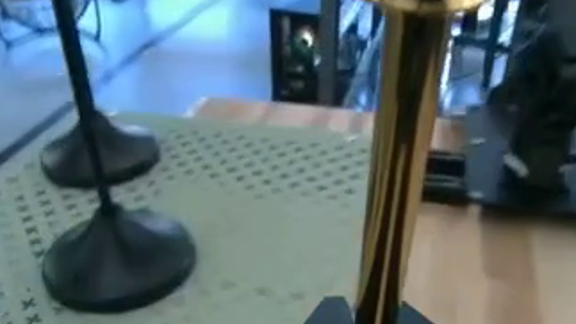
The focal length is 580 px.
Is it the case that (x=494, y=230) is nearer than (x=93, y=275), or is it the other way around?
(x=93, y=275)

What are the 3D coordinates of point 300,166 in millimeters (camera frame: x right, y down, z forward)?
(8, 3, 352)

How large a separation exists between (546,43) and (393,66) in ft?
1.482

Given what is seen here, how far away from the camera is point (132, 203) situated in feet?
1.050

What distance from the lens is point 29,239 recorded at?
0.295 metres

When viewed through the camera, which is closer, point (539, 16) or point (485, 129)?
point (539, 16)

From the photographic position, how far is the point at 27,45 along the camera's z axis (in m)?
3.544

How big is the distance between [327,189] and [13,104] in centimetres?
287.1

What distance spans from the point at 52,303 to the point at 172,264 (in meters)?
0.054

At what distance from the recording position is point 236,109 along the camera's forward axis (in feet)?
2.517

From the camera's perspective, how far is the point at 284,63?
251.8 centimetres

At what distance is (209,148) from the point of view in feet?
1.231

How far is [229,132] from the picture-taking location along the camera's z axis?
1.295ft

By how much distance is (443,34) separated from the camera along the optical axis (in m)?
0.063

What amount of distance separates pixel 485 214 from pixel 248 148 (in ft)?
0.943

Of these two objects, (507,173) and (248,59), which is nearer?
(507,173)

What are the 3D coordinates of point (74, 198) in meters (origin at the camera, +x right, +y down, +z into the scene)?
(-0.119, 0.021, 0.327)

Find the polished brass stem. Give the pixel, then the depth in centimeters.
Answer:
(389,223), 7.4 centimeters
